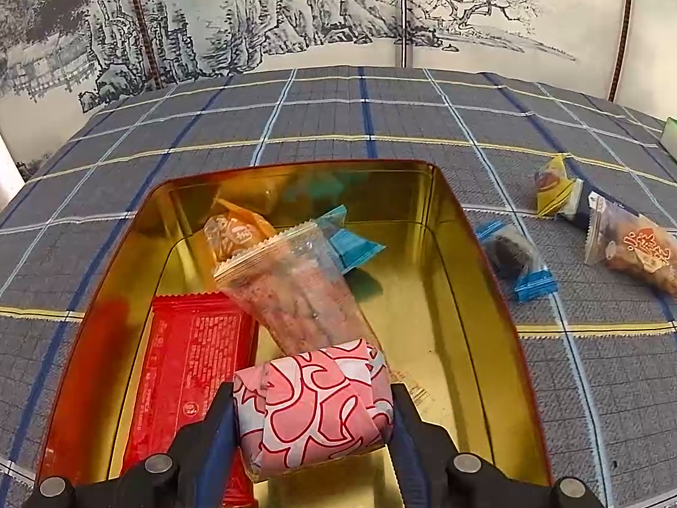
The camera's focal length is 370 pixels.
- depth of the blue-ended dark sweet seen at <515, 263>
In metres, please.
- about 0.192 metres
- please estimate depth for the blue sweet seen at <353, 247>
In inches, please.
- about 7.7 inches
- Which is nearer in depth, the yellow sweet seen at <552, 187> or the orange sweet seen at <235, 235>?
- the orange sweet
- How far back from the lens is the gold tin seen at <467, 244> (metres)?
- about 0.163 metres
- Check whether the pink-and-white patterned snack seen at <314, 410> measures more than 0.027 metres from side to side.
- yes
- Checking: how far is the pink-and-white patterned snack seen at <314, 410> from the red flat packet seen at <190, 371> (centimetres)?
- about 8.5 centimetres
